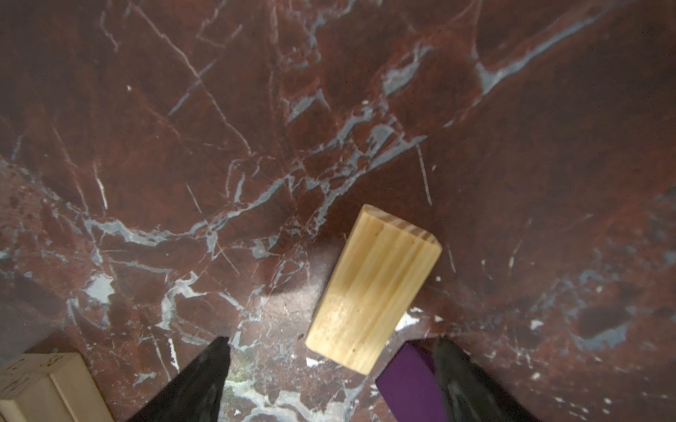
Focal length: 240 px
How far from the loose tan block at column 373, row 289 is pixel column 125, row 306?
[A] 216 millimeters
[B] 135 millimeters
B

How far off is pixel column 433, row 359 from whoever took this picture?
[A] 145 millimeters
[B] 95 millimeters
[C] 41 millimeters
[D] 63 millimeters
B

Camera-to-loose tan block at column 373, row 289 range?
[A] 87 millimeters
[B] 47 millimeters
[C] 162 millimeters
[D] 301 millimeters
A

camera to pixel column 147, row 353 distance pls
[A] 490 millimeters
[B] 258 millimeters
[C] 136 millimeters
C

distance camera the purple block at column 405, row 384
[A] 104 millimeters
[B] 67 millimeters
A

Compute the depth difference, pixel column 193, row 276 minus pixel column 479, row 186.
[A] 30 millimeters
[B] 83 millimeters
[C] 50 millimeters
A

